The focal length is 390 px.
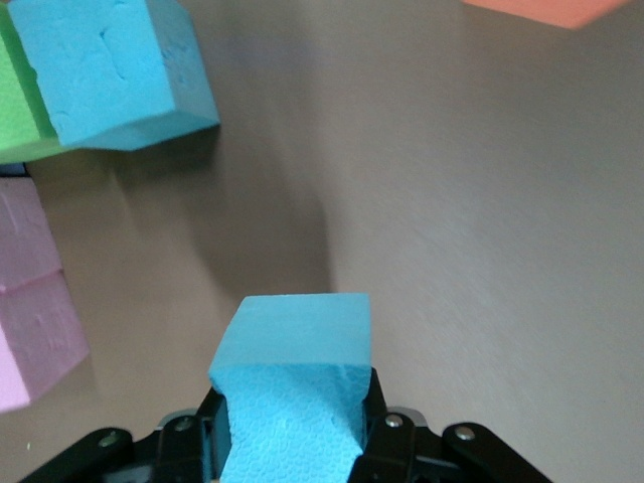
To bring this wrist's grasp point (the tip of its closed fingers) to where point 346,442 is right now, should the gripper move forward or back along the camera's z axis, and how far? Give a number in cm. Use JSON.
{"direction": "back", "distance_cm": 2.9}

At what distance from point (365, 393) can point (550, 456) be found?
21.3 cm

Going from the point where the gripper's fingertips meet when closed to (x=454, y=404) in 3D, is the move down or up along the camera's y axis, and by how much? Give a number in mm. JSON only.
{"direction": "down", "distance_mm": 47}

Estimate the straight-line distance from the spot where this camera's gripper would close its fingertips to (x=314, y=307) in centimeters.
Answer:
3.3

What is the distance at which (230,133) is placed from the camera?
0.231m

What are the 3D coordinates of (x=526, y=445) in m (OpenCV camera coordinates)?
(0.137, 0.137, 0.261)

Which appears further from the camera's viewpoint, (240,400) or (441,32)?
(441,32)

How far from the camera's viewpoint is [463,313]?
245 millimetres

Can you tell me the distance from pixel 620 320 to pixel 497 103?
0.155 meters

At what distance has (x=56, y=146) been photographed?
0.204 m

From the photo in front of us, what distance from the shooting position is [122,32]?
0.544 feet

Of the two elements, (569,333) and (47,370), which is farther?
(569,333)

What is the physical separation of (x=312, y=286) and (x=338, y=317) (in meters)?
0.087

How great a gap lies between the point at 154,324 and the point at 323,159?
0.509 ft

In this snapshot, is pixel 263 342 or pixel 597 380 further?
pixel 597 380

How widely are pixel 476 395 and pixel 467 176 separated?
0.471 ft

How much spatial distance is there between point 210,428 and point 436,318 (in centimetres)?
16.5

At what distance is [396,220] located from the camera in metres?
0.235

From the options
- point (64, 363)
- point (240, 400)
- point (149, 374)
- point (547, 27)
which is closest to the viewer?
point (240, 400)

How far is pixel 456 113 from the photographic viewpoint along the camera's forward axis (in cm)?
22.1

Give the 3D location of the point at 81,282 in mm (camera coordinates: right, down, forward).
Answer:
(-160, 26, 254)

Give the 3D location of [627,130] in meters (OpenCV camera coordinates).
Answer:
(0.171, -0.064, 0.218)

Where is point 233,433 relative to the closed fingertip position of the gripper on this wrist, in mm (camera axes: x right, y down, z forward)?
(-21, 7, -28)

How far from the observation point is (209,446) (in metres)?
0.117

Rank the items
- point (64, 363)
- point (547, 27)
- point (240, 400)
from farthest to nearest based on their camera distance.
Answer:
1. point (64, 363)
2. point (547, 27)
3. point (240, 400)

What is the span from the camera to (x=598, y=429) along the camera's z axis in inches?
10.05

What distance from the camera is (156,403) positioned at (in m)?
0.270
